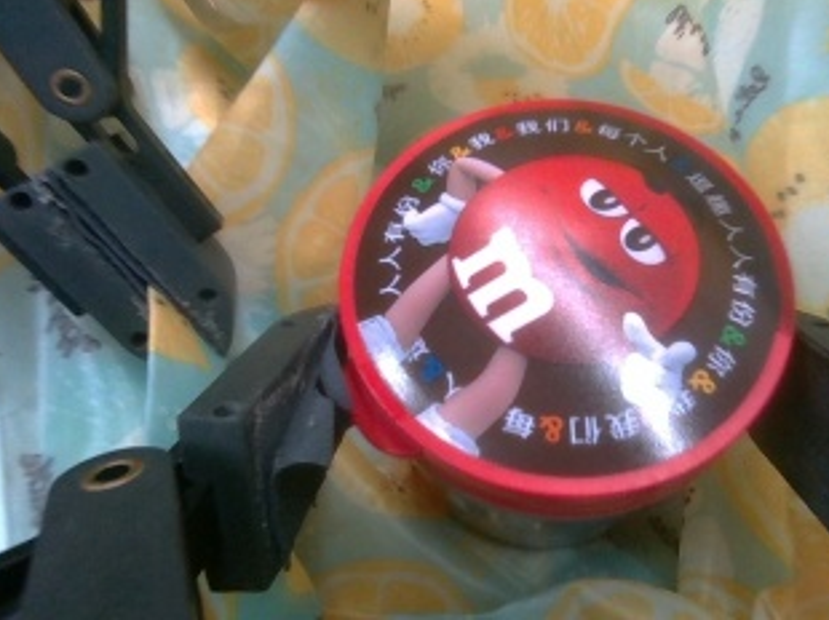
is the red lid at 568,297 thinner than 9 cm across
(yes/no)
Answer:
yes
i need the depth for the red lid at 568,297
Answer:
7.6 cm
